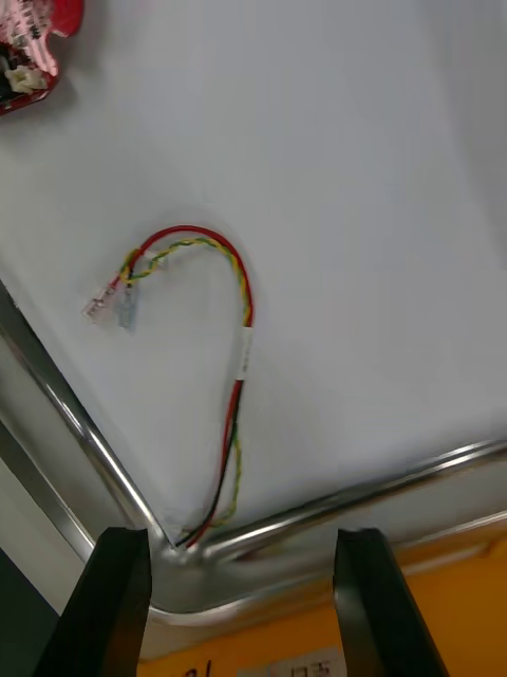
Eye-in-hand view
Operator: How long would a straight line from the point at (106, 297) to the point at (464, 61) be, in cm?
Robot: 15.5 centimetres
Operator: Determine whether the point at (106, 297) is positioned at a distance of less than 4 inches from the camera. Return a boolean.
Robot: false
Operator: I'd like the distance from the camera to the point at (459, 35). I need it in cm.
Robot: 13.5 centimetres
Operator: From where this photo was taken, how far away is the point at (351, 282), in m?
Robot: 0.165 metres
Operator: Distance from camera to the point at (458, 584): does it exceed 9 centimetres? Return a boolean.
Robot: true
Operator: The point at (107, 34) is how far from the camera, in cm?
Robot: 14.2 centimetres
